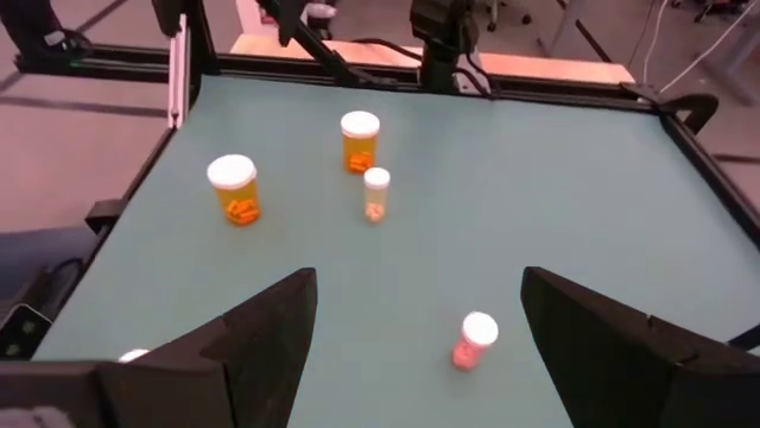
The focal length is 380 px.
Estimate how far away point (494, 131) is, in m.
0.55
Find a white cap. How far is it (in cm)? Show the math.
Location: (230, 171)
Edge pixels: (207, 172), (255, 172)
Size in pixels = 255 − 207 = 48 px
Actual size ≈ 4.7 cm
Distance from the camera = focal length × actual size / size in pixels = 380 × 4.7 / 48 = 37.2 cm
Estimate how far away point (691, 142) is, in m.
0.56
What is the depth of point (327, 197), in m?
0.45
